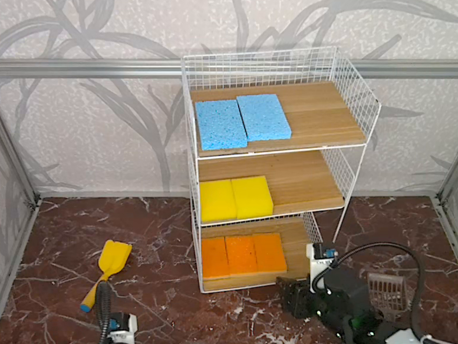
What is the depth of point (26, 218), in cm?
125.0
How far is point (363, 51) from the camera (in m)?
0.965
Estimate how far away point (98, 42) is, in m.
0.942
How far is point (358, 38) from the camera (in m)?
0.942
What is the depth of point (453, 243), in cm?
115.7
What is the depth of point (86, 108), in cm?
106.8
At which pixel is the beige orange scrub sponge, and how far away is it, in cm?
(221, 255), 106.8 cm
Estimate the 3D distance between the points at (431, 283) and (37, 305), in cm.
94.4
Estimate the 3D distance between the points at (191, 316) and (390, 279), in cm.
48.1
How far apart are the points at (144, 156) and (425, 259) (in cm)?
78.2
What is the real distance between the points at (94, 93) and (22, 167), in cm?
31.9
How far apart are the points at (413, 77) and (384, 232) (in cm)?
39.4
